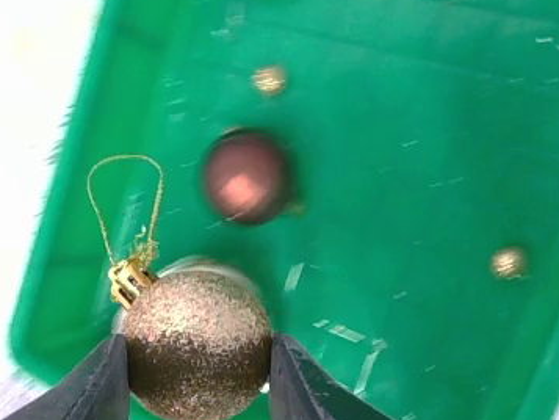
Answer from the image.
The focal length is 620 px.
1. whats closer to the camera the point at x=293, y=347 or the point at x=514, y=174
point at x=293, y=347
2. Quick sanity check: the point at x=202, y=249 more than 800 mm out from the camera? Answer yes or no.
no
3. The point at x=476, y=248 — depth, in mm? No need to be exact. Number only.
296
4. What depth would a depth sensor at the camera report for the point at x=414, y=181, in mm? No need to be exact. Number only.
306
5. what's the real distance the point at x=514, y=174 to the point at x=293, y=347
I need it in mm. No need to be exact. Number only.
199
